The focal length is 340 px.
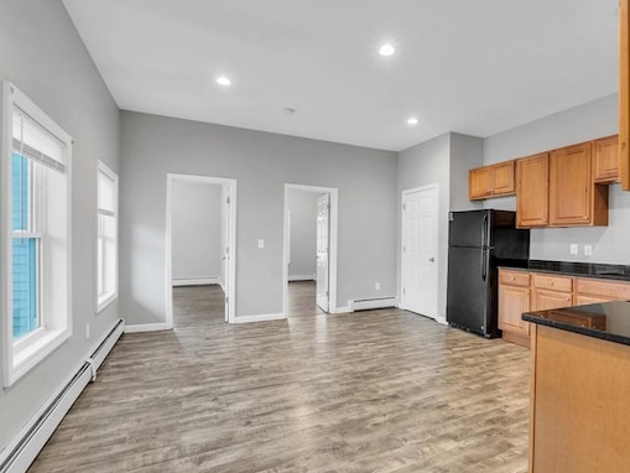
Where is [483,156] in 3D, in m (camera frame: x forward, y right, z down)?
(5.26, 2.67, -1.26)

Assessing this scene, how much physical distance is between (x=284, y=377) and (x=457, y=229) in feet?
10.4

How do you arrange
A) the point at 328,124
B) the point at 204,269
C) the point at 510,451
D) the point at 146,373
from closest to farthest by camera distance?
the point at 510,451, the point at 146,373, the point at 328,124, the point at 204,269

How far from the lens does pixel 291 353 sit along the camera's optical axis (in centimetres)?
380

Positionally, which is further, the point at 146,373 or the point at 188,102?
the point at 188,102

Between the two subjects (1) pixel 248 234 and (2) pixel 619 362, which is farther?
(1) pixel 248 234

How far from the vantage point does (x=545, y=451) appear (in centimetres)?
144

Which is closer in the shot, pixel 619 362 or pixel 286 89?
pixel 619 362

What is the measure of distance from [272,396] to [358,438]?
2.89ft

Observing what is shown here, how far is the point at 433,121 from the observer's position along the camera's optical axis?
4.68m

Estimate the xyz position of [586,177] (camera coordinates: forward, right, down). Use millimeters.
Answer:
(3629, 3033, -655)

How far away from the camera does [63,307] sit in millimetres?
2640

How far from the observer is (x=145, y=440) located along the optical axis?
2196mm

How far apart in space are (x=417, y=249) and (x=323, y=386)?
3.38 m

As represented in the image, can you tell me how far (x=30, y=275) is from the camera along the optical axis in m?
2.46

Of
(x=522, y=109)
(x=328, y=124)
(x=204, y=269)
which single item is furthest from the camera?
(x=204, y=269)

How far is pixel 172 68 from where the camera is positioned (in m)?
3.53

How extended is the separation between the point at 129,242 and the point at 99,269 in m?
0.75

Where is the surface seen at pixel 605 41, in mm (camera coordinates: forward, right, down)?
(2664, 2371, -1584)

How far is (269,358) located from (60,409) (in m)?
1.77

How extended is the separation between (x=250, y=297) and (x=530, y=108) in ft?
14.9

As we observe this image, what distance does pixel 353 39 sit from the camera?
112 inches

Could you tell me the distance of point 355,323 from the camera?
5082 mm
